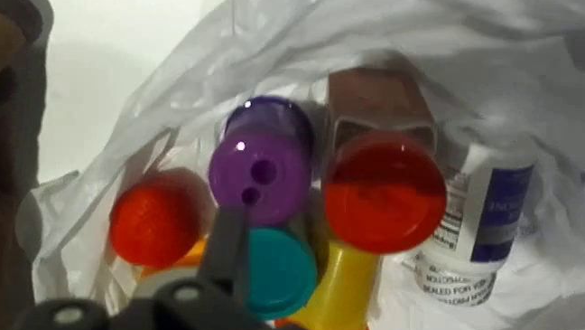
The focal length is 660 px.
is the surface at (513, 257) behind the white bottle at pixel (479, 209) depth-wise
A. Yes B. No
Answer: A
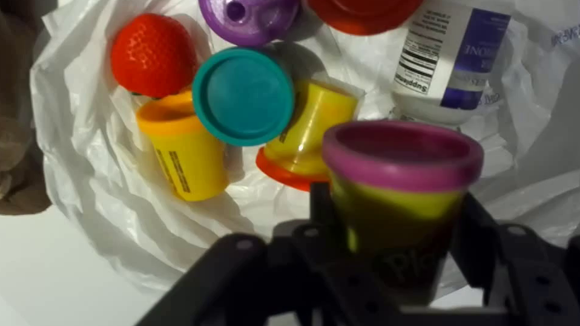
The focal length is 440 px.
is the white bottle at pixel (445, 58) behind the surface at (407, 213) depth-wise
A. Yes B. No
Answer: A
